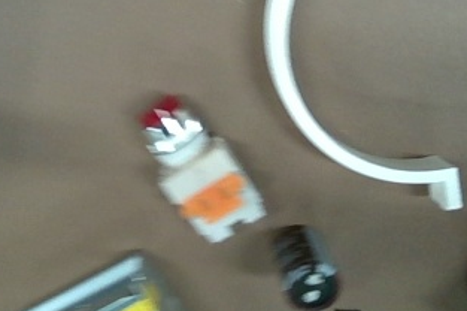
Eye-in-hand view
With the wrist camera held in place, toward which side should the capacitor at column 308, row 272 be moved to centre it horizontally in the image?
left
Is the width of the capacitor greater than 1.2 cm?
yes
